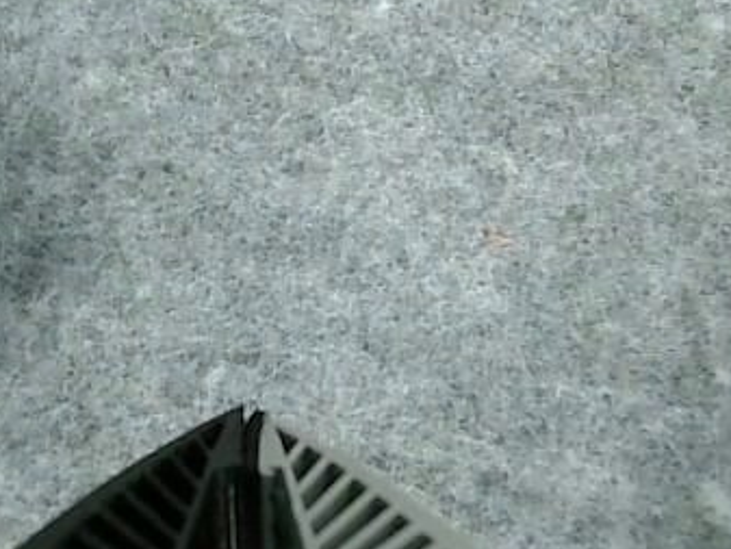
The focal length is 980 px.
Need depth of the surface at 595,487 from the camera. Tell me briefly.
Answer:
Measured from the camera, the surface at 595,487 is 18.3cm away.
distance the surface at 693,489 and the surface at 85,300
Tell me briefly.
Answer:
The estimated distance from the surface at 85,300 to the surface at 693,489 is 11.7cm.
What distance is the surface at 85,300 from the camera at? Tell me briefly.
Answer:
The z-distance from the camera to the surface at 85,300 is 16.5cm.
